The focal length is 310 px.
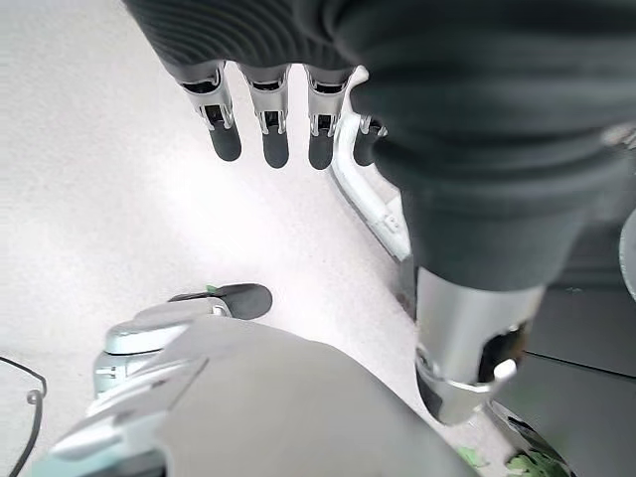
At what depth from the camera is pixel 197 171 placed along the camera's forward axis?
591 mm

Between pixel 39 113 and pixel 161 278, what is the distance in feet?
1.175

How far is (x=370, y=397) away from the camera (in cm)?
12.3

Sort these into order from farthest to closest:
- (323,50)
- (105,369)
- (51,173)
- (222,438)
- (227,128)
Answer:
(51,173), (105,369), (227,128), (222,438), (323,50)

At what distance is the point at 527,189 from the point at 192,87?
0.123m

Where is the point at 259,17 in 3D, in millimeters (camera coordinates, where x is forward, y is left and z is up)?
(67, 14, 51)

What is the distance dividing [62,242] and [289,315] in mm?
409

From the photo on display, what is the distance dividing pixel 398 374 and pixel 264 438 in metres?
0.563

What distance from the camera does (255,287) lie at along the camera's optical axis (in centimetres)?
53.2

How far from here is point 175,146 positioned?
58.7 cm

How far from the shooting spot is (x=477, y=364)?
81 millimetres

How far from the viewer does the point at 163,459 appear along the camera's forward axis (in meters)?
0.093

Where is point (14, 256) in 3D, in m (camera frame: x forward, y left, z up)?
(0.520, 0.520, 0.000)

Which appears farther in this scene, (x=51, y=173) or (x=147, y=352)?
(x=51, y=173)

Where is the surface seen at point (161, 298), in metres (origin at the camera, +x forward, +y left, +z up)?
(0.554, 0.289, -0.075)

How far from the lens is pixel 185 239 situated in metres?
0.572

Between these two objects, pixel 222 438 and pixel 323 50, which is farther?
pixel 222 438

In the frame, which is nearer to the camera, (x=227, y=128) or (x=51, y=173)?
(x=227, y=128)

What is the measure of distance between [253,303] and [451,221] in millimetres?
484

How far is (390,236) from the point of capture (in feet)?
1.942

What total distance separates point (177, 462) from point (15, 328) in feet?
2.052

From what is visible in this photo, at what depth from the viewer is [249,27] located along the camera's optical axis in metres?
0.070

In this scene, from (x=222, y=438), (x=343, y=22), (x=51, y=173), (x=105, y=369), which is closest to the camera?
(x=343, y=22)
